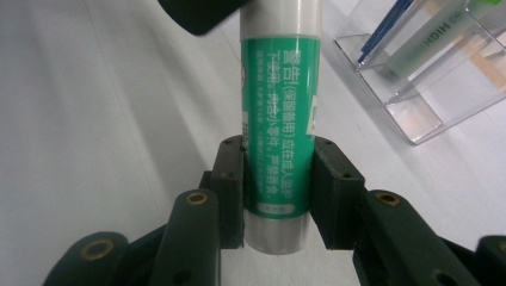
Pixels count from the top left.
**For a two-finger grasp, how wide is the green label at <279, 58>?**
2.3 cm

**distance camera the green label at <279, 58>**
7.7 cm

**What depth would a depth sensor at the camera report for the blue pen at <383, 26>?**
21.6 cm

